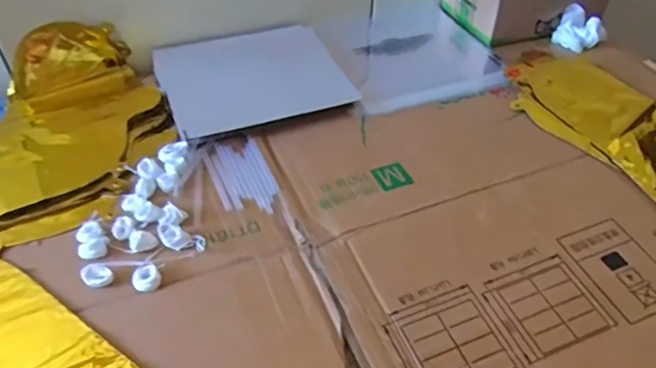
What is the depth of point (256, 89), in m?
0.61
